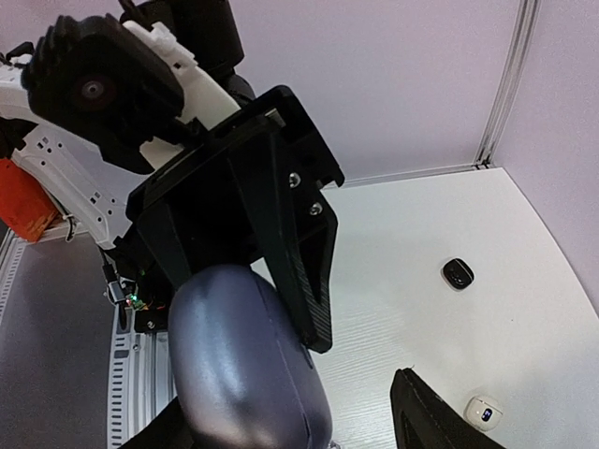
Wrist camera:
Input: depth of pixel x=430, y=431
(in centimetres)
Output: approximately 6.4 cm
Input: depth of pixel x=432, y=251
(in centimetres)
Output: approximately 53.5 cm
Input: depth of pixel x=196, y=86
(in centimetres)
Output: approximately 12.3 cm
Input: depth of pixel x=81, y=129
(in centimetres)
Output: approximately 8.7 cm
